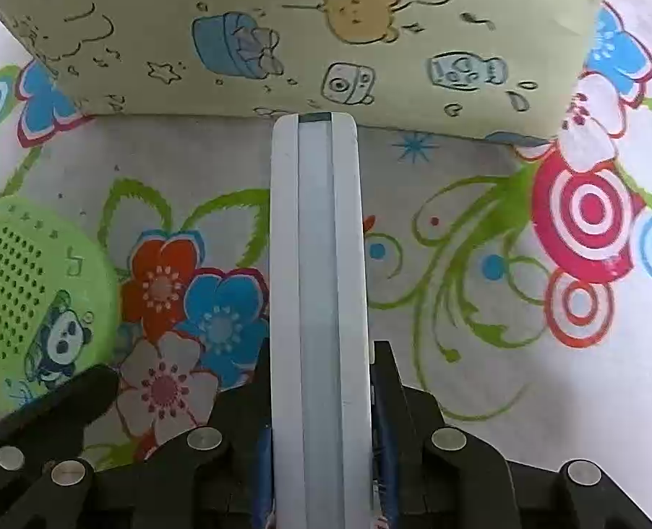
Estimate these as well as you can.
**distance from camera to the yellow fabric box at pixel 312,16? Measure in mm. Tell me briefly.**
Estimated at 105 millimetres.

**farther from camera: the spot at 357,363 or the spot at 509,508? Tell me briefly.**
Farther: the spot at 357,363

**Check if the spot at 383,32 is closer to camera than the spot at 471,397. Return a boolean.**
True

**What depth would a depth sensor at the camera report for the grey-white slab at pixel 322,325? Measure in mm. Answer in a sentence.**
I'd say 92 millimetres.

